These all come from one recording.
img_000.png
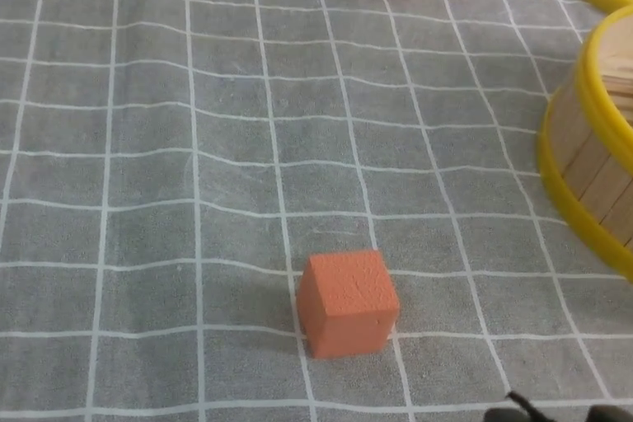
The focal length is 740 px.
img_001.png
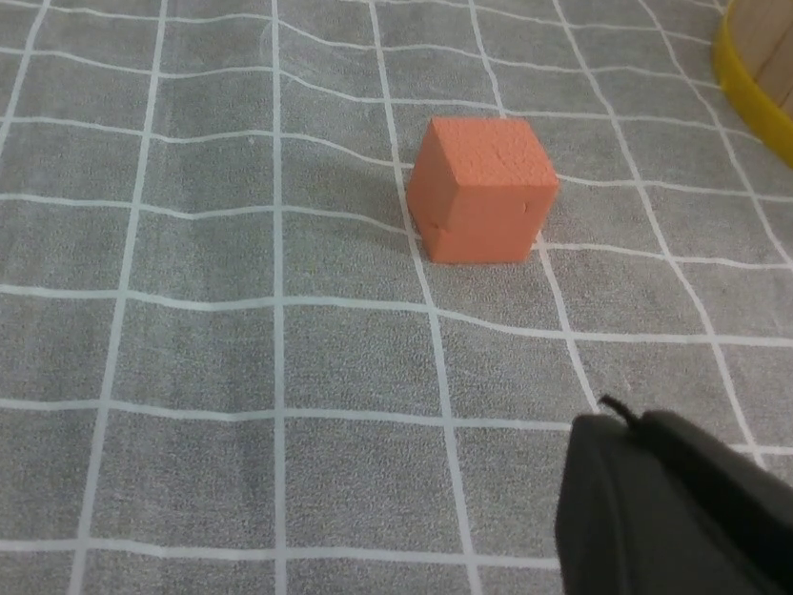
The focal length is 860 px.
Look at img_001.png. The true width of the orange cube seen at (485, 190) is 2 inches.
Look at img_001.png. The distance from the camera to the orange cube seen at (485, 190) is 11 inches.
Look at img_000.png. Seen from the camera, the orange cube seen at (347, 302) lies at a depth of 13 inches.
